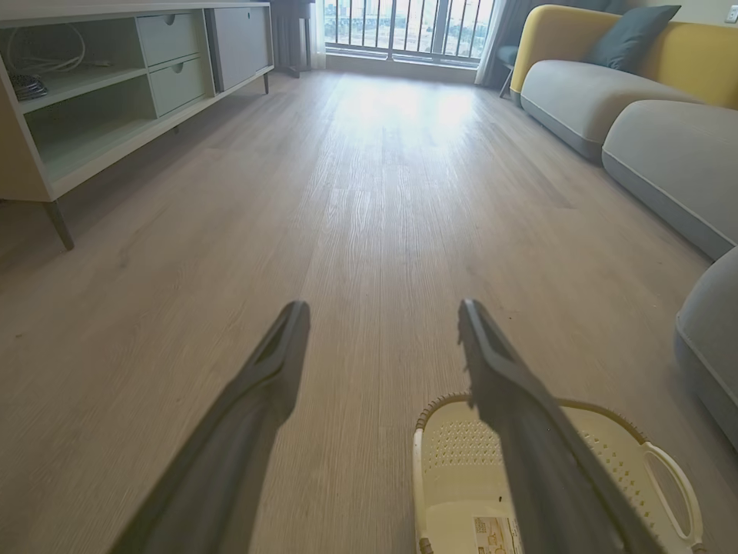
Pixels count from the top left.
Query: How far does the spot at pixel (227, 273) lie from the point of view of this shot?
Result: About 0.94 m
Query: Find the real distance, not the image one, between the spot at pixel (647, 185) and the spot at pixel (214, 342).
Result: About 1.52 m
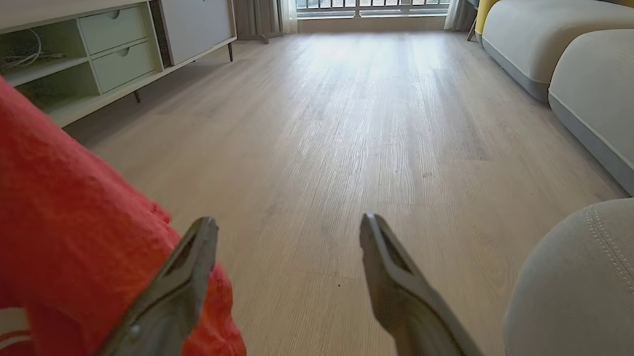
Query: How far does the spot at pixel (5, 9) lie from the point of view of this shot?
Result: About 1.23 m
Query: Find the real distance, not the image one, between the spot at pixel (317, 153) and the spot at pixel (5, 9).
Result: About 1.33 m
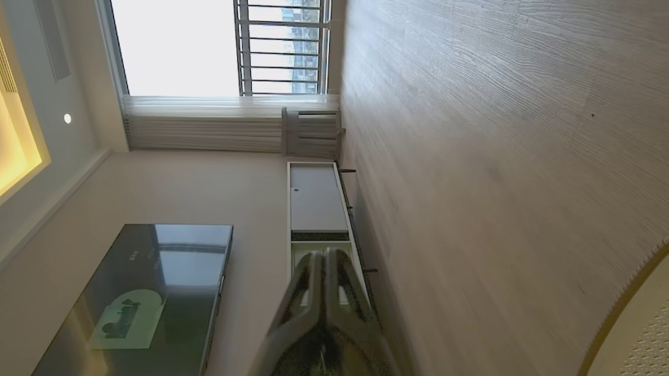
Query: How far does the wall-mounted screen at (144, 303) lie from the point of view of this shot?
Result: About 1.98 m
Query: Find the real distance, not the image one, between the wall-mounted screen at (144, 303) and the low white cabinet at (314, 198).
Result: About 1.09 m
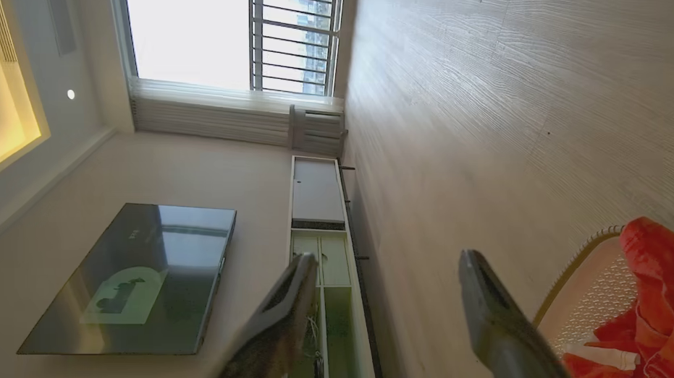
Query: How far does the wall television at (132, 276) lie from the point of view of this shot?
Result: About 2.01 m
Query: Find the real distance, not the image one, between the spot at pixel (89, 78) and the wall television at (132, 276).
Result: About 2.56 m
